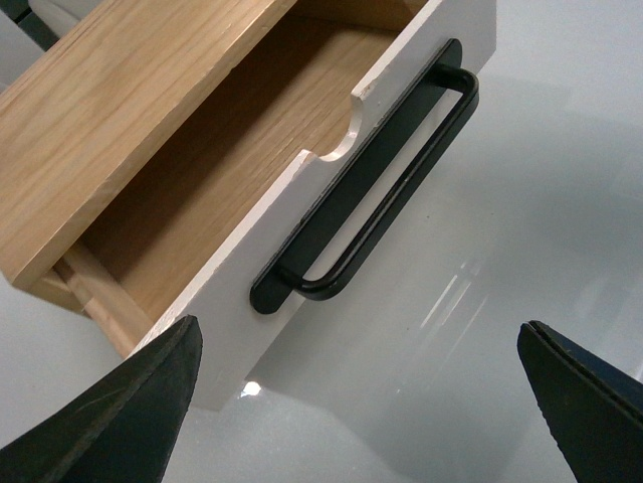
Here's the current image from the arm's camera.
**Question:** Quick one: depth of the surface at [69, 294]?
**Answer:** 0.243m

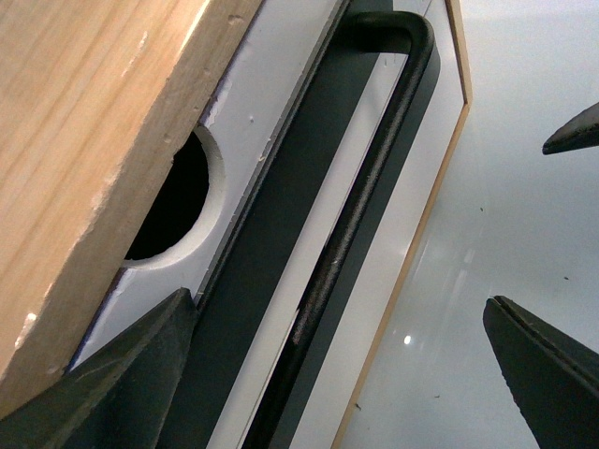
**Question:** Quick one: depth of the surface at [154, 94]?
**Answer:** 0.084m

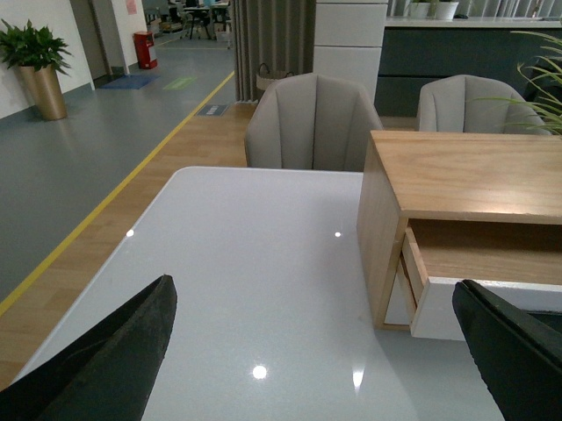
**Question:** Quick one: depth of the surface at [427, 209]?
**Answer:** 0.395m

